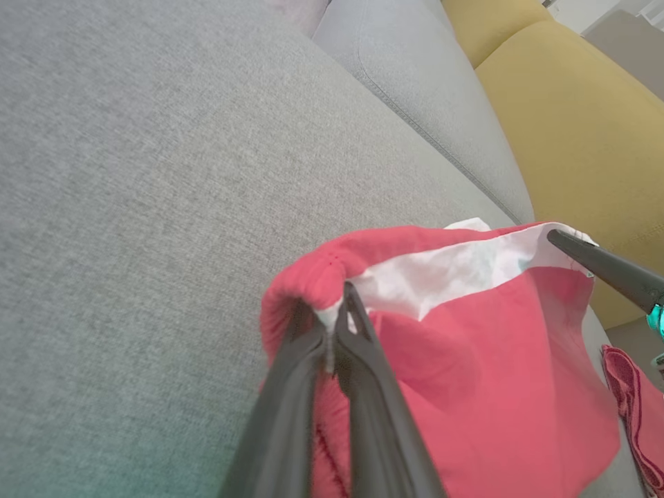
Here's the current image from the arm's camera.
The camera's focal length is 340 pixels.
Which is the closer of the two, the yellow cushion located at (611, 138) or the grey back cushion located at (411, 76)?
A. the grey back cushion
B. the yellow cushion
A. the grey back cushion
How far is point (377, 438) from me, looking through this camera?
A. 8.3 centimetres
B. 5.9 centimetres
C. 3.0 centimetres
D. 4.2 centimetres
B. 5.9 centimetres
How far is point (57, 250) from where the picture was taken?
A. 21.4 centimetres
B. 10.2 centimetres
B. 10.2 centimetres
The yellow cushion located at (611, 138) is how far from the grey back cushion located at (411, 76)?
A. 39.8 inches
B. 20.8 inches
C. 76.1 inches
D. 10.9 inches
B. 20.8 inches
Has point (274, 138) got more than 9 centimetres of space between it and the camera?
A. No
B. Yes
B. Yes
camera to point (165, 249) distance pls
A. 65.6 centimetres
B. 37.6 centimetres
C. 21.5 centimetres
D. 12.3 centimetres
D. 12.3 centimetres
